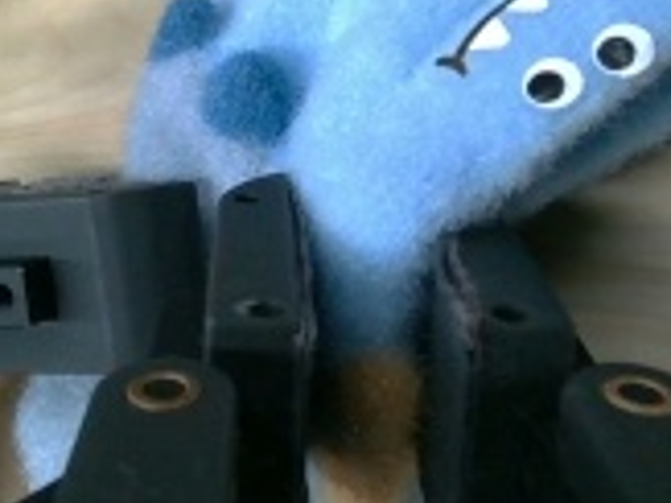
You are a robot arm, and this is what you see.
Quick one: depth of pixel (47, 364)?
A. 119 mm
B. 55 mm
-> A
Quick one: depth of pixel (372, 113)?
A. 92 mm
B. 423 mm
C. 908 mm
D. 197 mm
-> A
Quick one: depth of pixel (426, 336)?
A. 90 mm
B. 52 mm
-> A
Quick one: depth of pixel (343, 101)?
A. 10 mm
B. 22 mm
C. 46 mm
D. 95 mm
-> D
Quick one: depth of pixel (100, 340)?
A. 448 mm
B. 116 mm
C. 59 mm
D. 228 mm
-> B
